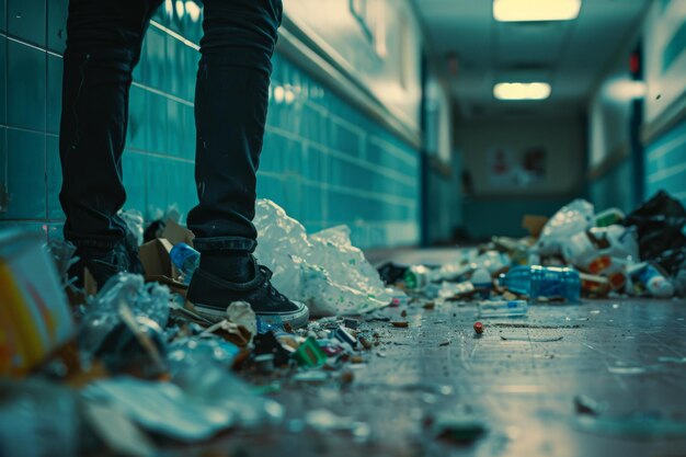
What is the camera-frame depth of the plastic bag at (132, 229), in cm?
201.2
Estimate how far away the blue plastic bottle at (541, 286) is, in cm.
274.0
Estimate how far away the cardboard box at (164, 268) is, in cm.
193.3
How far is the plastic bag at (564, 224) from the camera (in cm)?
329.9
